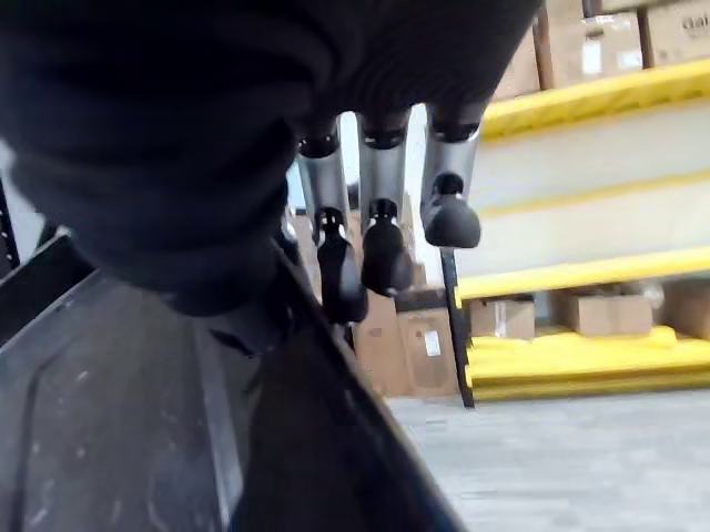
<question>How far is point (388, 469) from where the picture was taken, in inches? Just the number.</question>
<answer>3.5</answer>
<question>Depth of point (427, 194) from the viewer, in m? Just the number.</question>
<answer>0.126</answer>
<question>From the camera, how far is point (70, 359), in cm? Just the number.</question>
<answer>21.9</answer>
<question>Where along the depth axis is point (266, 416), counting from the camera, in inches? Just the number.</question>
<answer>4.7</answer>
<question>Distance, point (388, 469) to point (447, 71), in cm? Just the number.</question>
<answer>9.5</answer>
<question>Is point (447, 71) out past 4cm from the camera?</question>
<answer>Yes.</answer>
